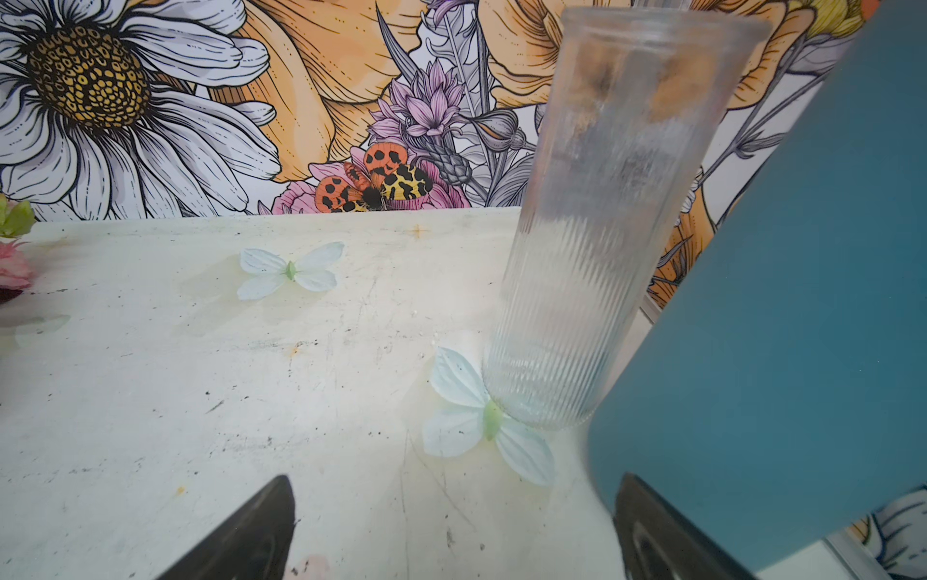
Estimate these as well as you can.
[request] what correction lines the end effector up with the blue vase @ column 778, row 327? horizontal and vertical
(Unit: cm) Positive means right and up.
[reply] 10.1, 3.8
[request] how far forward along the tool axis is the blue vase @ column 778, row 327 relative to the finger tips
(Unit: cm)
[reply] 2.4
